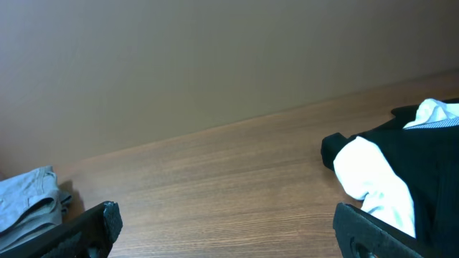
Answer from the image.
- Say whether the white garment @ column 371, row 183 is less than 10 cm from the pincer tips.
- Nope
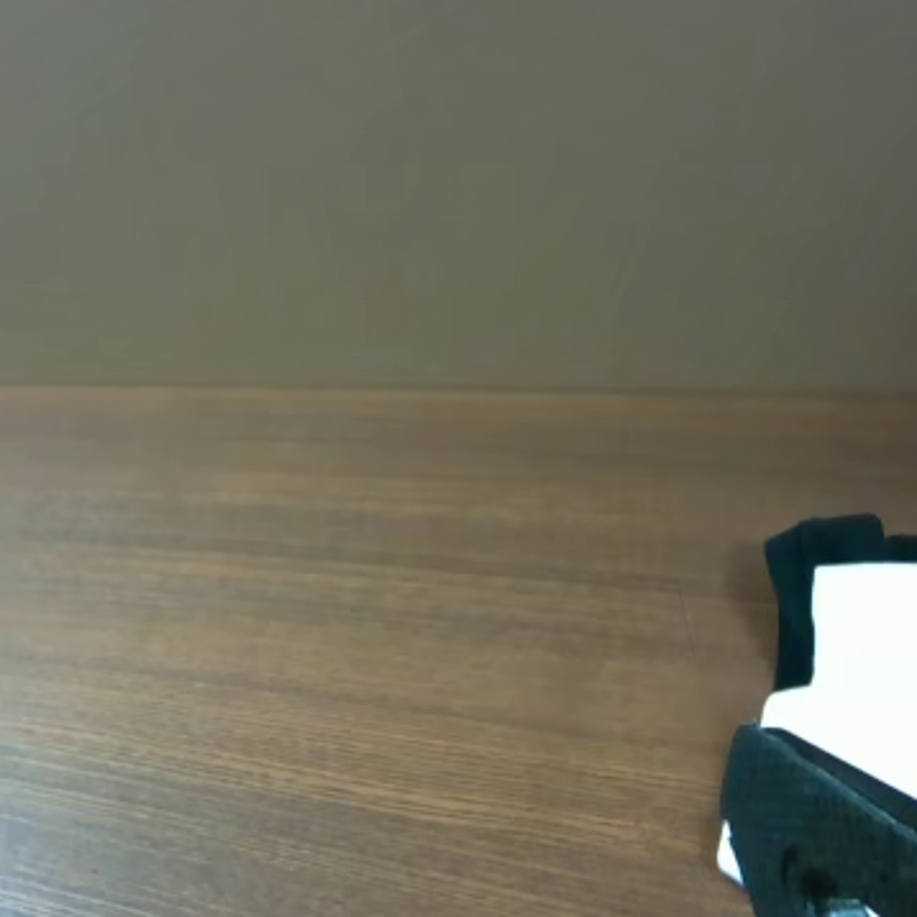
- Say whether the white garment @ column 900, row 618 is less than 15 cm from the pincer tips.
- Nope
